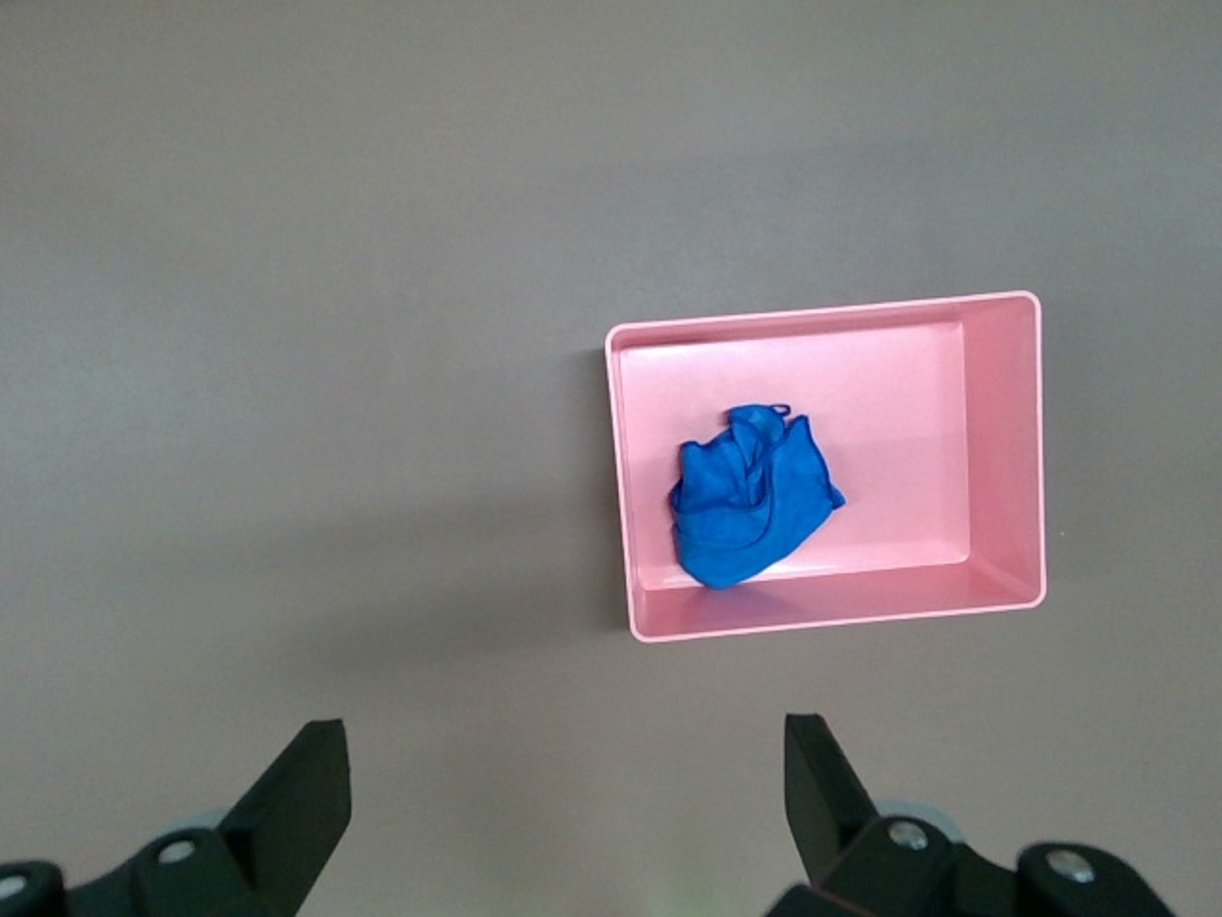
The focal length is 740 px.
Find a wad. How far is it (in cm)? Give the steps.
Position in the image: (751, 493)
Endpoints: (675, 523), (821, 457)
Span in the image = √((821 − 675)² + (523 − 457)²) = 160 px
Actual span ≈ 13.6 cm
Depth = focal length × actual span / span in the image = 740 × 13.6 / 160 = 62.9 cm
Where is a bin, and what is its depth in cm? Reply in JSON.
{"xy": [993, 440], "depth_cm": 61.2}
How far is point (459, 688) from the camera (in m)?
0.68
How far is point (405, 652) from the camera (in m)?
0.67
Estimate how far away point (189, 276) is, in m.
0.63
